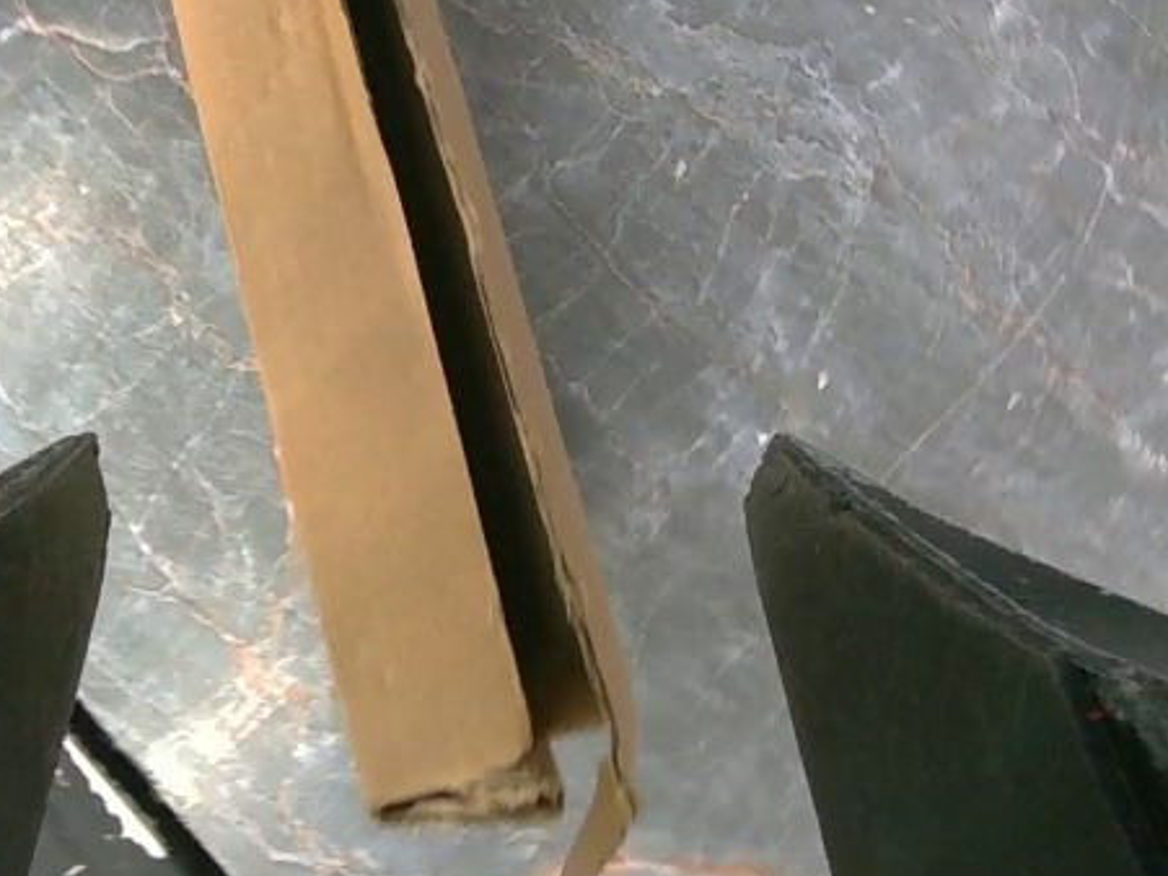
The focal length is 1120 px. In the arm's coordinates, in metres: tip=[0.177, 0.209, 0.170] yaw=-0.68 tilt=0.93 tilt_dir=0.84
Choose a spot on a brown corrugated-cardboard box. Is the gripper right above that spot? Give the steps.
Brown corrugated-cardboard box: pixel (438, 519)
Going straight down, the gripper lands at: (415, 443)
Gap right in the picture ~ 0.004 m
Gap up in the picture ~ -0.012 m
Picture right, in the arm's axes = (cos(yaw), sin(yaw)) = (cos(-0.68), sin(-0.68)) = (0.778, -0.629)
Picture up, in the arm's axes = (-sin(yaw), cos(yaw)) = (0.629, 0.778)
Move = gap right * picture right + gap up * picture up = 0.004 * (0.778, -0.629) + (-0.012) * (0.629, 0.778) = (-0.004, -0.012) m
New position = tip + move = (0.177, 0.209) + (-0.004, -0.012) = (0.173, 0.197) m
Length of the move = sqrt((-0.004)**2 + (-0.012)**2) = 0.013 m
Lined up (within 0.02 m)? 0.013 < 0.02, so yes
